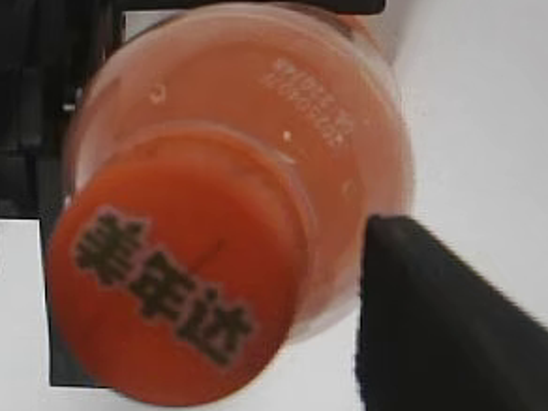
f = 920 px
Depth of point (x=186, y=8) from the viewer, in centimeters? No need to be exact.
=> 23
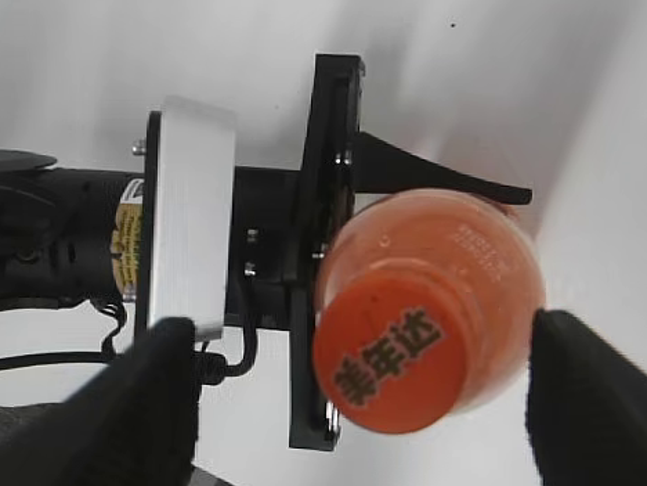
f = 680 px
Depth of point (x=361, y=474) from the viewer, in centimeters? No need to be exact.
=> 38
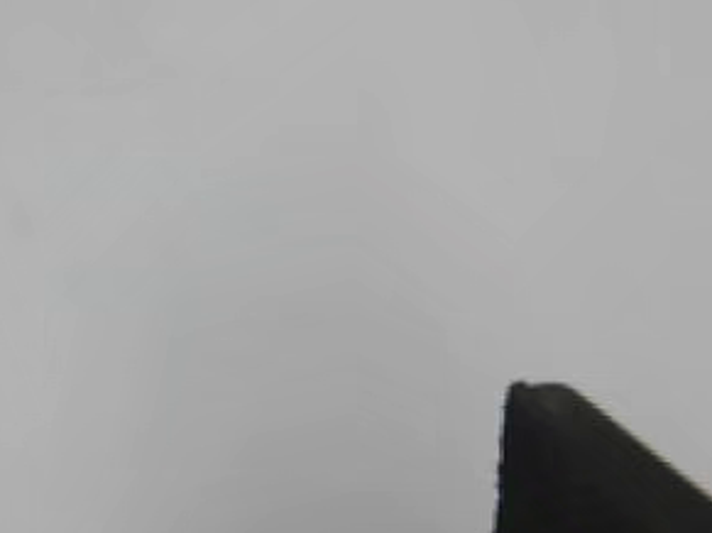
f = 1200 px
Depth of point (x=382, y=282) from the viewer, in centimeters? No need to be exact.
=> 43
